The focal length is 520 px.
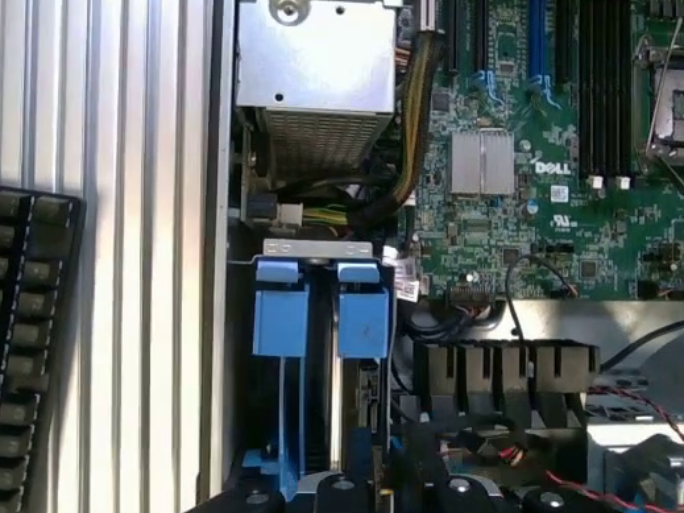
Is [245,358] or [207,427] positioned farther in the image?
[245,358]

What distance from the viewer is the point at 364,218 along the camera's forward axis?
0.923 ft

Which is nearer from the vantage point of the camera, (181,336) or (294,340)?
(294,340)

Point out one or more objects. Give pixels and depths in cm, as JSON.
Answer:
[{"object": "silver power-supply box", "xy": [319, 67], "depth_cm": 20.0}]

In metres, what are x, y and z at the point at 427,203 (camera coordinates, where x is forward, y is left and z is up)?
(0.351, -0.058, 0.036)

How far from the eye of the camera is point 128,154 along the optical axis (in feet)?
1.169

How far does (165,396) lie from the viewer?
1.181 ft

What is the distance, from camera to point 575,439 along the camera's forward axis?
277 millimetres

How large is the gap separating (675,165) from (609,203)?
0.188ft

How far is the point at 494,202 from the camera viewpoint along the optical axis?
347 millimetres

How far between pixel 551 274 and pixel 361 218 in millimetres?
159

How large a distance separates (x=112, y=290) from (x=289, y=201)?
15.7cm

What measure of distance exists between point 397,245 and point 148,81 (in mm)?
211

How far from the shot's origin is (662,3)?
36.2 centimetres

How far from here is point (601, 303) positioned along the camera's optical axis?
0.375 meters

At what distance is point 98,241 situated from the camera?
35.4 cm

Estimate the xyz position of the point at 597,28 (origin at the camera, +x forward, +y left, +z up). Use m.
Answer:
(0.358, -0.182, 0.162)

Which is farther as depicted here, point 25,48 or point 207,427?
point 25,48
